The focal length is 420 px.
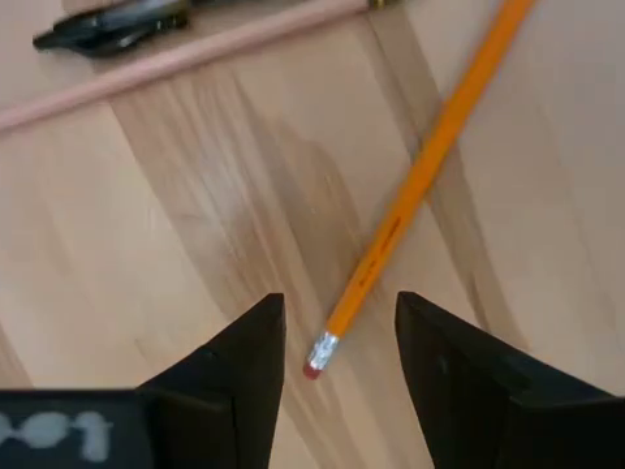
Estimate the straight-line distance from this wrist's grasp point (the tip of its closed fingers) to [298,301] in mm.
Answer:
48

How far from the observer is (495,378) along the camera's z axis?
6.4cm

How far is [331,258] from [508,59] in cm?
8.7

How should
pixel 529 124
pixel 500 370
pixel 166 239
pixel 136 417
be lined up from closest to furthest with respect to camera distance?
pixel 136 417, pixel 500 370, pixel 529 124, pixel 166 239

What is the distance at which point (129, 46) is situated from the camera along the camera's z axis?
146 millimetres

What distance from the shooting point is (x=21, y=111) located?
0.510 feet

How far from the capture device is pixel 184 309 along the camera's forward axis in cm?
16.1

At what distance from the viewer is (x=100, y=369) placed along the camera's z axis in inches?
6.67

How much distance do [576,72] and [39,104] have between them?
7.30 inches

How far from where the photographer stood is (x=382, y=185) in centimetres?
14.5

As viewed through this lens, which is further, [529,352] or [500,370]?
[529,352]

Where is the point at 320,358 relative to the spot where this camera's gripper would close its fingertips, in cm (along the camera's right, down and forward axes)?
(-0.5, 2.5, 4.4)

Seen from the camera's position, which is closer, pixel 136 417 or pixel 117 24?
pixel 136 417

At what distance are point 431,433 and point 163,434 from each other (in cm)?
6.6

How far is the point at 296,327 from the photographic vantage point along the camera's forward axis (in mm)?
157

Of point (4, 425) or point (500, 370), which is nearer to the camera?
point (4, 425)

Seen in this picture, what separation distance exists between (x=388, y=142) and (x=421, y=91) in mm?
19

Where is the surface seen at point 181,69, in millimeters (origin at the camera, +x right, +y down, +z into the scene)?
(-46, -58, 147)

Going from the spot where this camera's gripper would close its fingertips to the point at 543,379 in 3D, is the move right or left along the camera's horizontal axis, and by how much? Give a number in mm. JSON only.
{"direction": "right", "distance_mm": 26}

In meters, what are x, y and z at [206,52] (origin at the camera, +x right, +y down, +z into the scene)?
(-0.037, -0.063, 0.145)

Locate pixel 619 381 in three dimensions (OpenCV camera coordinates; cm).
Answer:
(10.7, 5.1, 14.7)

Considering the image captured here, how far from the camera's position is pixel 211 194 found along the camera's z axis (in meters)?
0.153

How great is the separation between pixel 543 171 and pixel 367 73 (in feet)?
0.217

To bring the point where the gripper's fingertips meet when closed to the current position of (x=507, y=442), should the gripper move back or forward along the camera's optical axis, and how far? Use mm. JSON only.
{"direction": "back", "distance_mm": 50}

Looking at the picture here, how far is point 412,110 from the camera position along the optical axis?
140 millimetres

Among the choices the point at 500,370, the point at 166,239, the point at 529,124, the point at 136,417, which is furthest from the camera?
the point at 166,239
